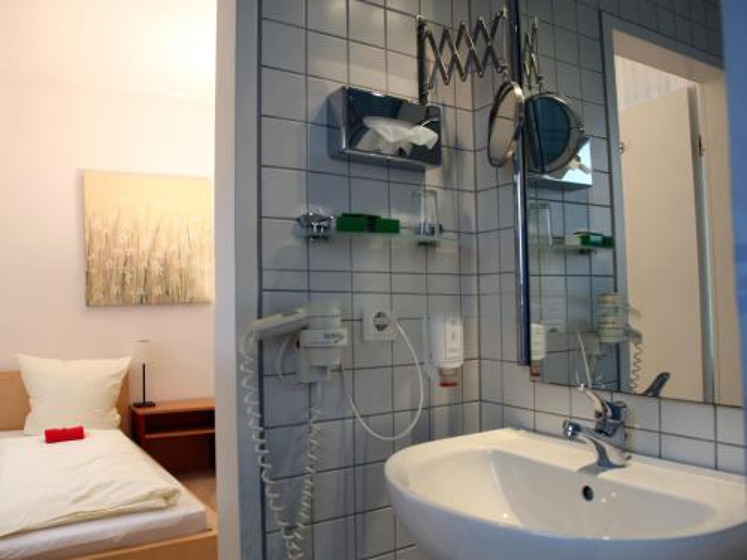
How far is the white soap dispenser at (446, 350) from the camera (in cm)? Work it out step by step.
Opposite edges: (443, 313), (445, 387)
Actual size ≈ 17.6 cm
Apparent size = √((445 - 443)² + (387 - 313)²) = 74 px
Focal length ≈ 580 px
Distance = focal length · actual size / apparent size = 580 · 17.6 / 74 = 137.9 cm
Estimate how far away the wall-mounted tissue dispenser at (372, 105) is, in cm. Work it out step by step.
Opposite edges: (326, 119), (441, 137)
Actual size ≈ 26.6 cm
Apparent size = √((441 - 326)² + (137 - 119)²) = 116 px
Distance = focal length · actual size / apparent size = 580 · 26.6 / 116 = 133.0 cm
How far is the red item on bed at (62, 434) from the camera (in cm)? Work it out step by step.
Opposite edges: (44, 437), (85, 432)
Actual size ≈ 20.7 cm
Apparent size = √((85 - 44)² + (437 - 432)²) = 41 px
Distance = focal length · actual size / apparent size = 580 · 20.7 / 41 = 292.8 cm
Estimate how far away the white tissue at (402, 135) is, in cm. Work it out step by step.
Opposite edges: (363, 124), (439, 137)
Actual size ≈ 17.6 cm
Apparent size = √((439 - 363)² + (137 - 124)²) = 77 px
Distance = focal length · actual size / apparent size = 580 · 17.6 / 77 = 132.6 cm
